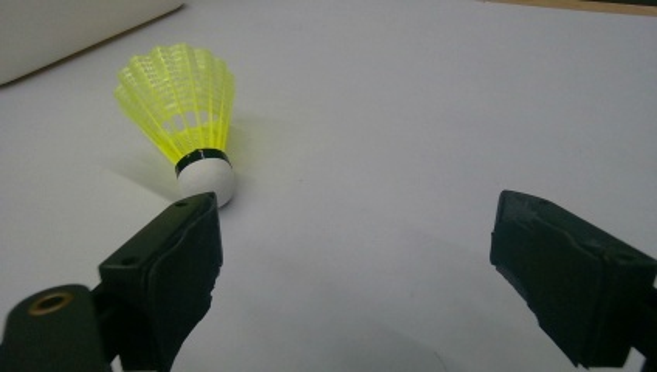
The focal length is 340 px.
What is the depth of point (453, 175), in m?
0.18
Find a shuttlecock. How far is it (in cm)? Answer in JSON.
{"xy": [174, 92], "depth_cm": 16.8}
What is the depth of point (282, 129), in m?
0.22
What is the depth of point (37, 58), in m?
0.29
